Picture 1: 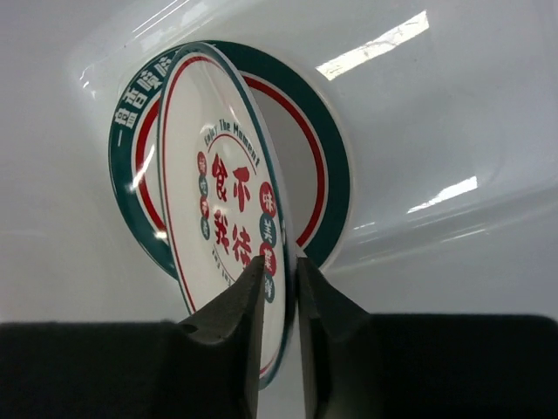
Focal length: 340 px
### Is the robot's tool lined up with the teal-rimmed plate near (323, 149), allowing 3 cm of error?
Nope

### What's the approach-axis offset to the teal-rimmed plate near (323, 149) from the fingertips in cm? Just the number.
11.6

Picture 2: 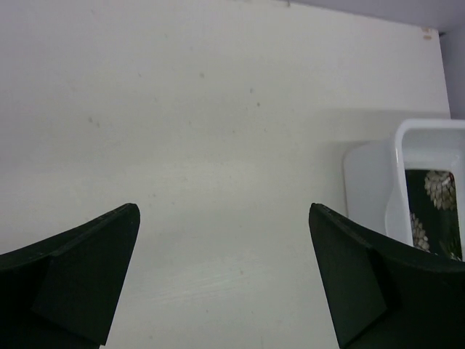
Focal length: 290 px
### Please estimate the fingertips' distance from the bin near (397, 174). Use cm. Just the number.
35.0

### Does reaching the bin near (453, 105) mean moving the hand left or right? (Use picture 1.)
right

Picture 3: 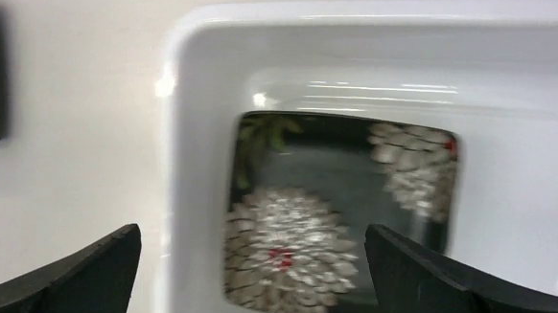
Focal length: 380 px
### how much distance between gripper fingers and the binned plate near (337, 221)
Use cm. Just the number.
20.3

